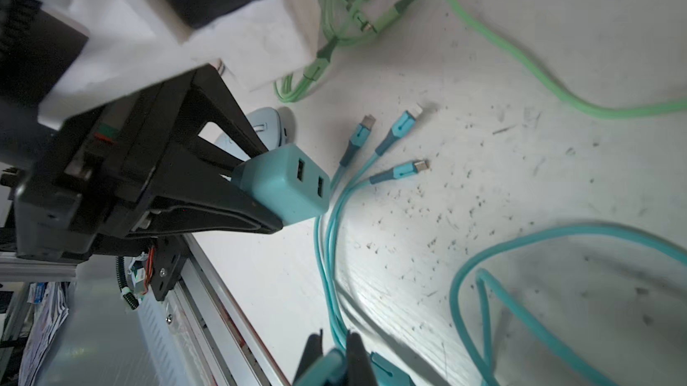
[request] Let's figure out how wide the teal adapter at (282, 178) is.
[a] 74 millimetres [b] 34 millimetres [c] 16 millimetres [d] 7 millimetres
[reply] b
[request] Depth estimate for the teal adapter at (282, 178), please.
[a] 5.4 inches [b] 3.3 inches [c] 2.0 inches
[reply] a
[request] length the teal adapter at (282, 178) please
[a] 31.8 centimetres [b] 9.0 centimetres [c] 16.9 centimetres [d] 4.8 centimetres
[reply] d
